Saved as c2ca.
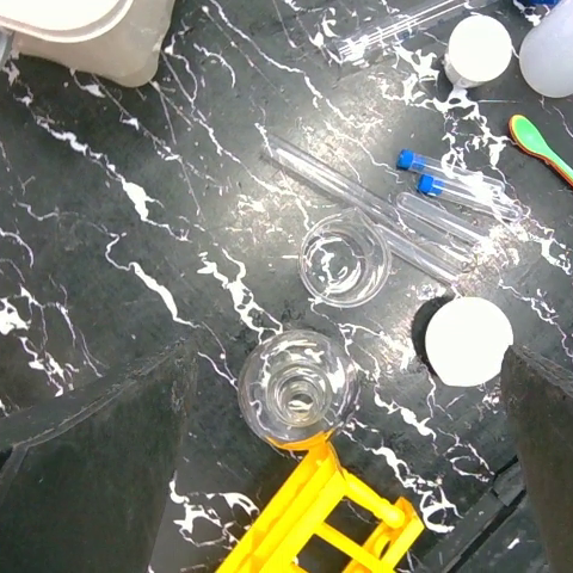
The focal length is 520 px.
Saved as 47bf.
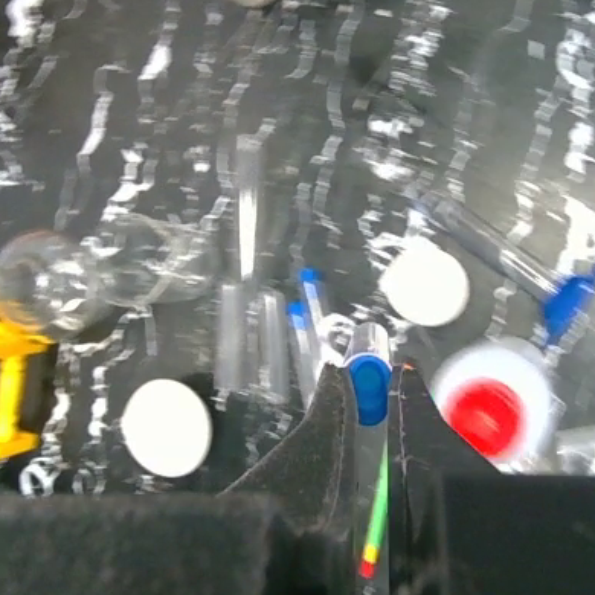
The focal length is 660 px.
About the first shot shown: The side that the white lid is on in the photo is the right.
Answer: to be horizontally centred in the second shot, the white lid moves right.
